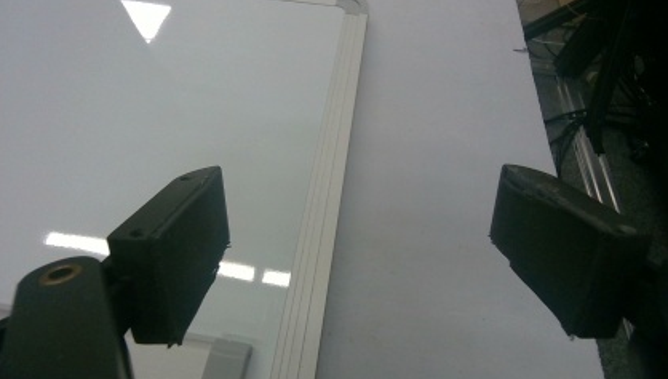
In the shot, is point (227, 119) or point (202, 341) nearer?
point (202, 341)

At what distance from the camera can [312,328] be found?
0.143 meters

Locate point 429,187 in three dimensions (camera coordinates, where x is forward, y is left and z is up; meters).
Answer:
(0.189, -0.052, 0.001)

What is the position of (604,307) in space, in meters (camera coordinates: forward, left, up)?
(0.073, -0.057, -0.025)

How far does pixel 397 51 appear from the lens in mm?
247

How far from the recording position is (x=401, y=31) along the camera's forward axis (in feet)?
0.851

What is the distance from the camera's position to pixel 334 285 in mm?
160

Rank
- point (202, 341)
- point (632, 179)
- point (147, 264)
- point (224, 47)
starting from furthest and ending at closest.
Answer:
point (632, 179) > point (224, 47) > point (202, 341) > point (147, 264)

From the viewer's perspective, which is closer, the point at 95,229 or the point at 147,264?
the point at 147,264

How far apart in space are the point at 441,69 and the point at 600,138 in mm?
878

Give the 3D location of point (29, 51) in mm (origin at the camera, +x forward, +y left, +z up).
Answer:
(230, 203, 92)

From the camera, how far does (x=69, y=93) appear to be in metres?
0.214

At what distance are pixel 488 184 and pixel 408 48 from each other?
0.390 feet

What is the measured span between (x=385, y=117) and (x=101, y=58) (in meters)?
0.193

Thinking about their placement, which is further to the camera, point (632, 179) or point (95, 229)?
point (632, 179)

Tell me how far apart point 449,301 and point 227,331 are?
0.324 ft

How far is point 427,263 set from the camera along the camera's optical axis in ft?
0.547

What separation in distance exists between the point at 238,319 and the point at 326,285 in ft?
0.133

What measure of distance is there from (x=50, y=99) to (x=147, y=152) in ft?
0.259

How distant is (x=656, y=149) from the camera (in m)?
0.849

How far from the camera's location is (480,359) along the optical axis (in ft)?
0.479

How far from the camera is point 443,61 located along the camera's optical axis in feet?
0.798

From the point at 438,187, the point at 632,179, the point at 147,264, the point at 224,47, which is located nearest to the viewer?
the point at 147,264
